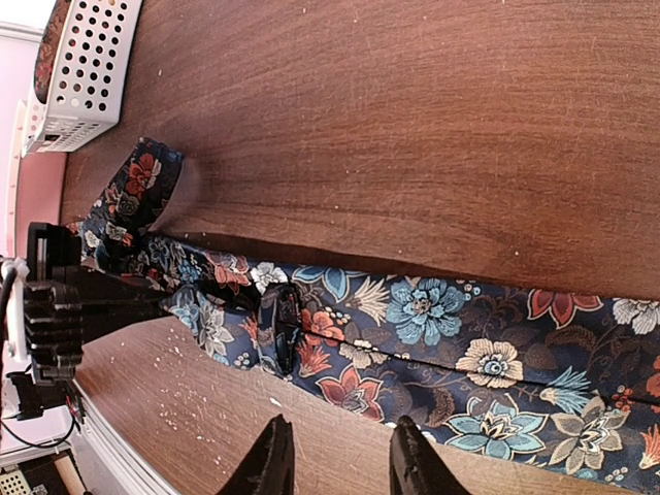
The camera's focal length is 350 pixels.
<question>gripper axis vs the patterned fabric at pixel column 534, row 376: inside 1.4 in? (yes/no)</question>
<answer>no</answer>
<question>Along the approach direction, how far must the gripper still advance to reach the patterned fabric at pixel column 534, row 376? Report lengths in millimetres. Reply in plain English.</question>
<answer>Measured along the approach axis, the fingertips are short of the patterned fabric at pixel column 534, row 376 by 15 mm.</answer>
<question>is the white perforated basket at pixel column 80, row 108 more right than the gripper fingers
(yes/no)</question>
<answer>no</answer>
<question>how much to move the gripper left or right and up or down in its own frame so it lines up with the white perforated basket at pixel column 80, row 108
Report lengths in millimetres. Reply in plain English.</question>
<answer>The in-plane displacement from the gripper axis to the white perforated basket at pixel column 80, row 108 amounts to 243 mm left and 104 mm up.</answer>
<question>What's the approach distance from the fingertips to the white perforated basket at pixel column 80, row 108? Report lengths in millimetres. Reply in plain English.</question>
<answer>The remaining forward travel before the fingers are even with the white perforated basket at pixel column 80, row 108 is 220 mm.</answer>
